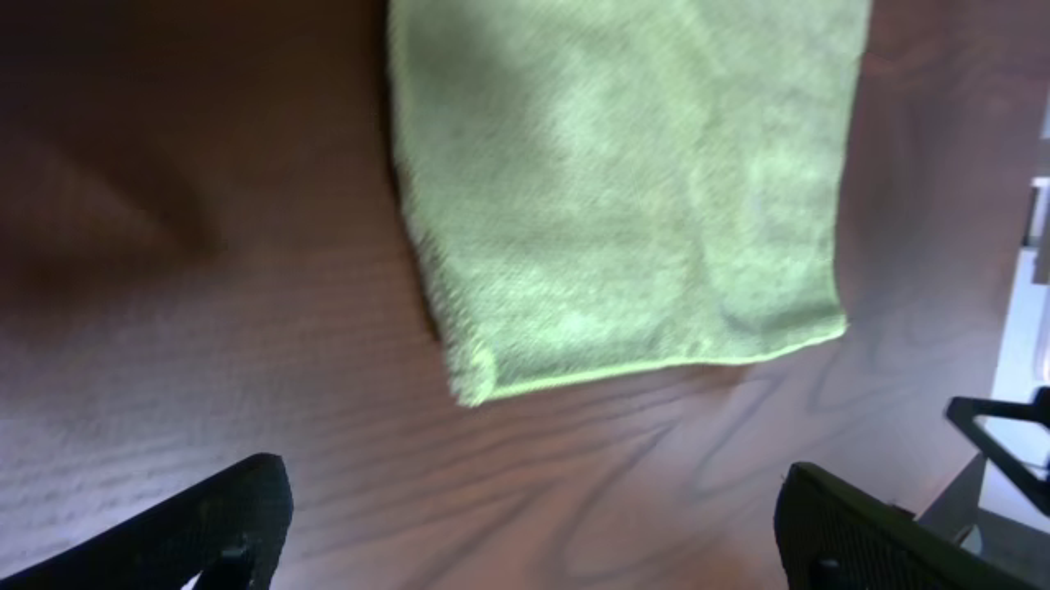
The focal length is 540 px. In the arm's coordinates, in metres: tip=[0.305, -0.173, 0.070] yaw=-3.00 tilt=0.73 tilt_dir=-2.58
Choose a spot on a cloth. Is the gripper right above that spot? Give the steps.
Cloth: pixel (620, 125)
Going straight down, the gripper lands at: (351, 370)
Error right in the picture ~ 0.106 m
Error up in the picture ~ 0.079 m
Picture right, in the arm's axes = (cos(yaw), sin(yaw)) = (cos(-3.00), sin(-3.00)) = (-0.990, -0.141)
Picture up, in the arm's axes = (-sin(yaw), cos(yaw)) = (0.141, -0.990)
Move = error right * picture right + error up * picture up = 0.106 * (-0.990, -0.141) + 0.079 * (0.141, -0.990) = (-0.094, -0.093) m
New position = tip + move = (0.305, -0.173) + (-0.094, -0.093) = (0.211, -0.266) m
Length of the move = sqrt((-0.094)**2 + (-0.093)**2) = 0.132 m
Lined up (within 0.02 m)? 0.132 >= 0.02, so no
